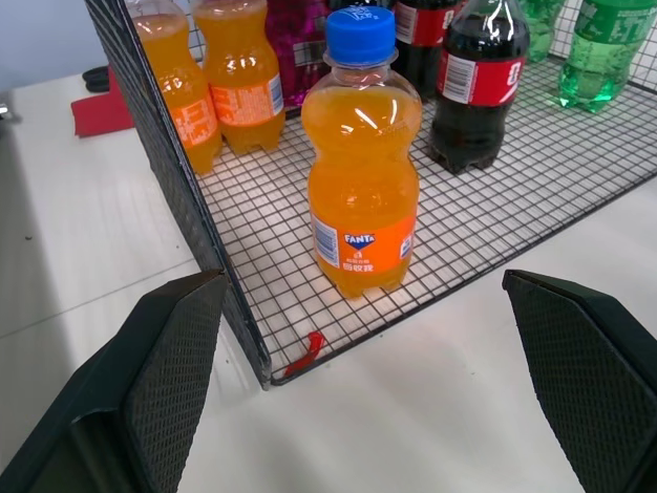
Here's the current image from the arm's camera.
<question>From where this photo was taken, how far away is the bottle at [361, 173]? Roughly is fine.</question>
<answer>Around 206 millimetres</answer>
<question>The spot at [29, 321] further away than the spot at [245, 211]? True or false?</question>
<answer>False</answer>
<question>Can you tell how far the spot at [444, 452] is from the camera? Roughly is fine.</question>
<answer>Around 202 millimetres</answer>
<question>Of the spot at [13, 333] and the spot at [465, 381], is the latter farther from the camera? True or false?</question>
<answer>False</answer>
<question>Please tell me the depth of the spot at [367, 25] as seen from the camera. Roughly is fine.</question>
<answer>Around 166 millimetres</answer>
